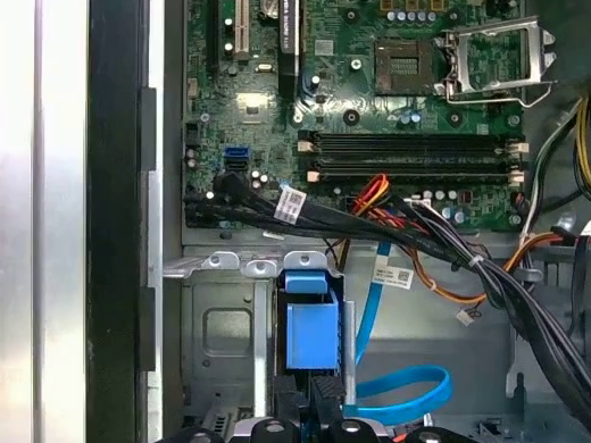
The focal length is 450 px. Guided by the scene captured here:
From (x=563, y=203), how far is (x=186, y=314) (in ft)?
0.953

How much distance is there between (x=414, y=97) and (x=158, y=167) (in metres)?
0.222

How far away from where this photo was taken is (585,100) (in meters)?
0.322

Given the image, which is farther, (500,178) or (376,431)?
(500,178)

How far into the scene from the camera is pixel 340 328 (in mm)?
191

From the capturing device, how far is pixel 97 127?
163 mm

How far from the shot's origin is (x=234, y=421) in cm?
30.6

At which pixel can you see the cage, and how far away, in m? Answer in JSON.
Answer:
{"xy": [222, 334], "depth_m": 0.333}

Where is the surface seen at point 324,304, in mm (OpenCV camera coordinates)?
(12, 34, 184)

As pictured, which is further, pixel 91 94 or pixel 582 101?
pixel 582 101

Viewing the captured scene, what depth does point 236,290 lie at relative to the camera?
33.4cm

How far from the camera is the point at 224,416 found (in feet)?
1.040

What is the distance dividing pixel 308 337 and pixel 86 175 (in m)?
0.106

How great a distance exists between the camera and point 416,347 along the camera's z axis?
34.2 cm

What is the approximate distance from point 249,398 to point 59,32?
0.314 m

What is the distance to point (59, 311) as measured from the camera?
0.333 m

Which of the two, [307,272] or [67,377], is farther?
[67,377]

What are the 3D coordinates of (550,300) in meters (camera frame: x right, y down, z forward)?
(0.160, 0.050, 0.288)
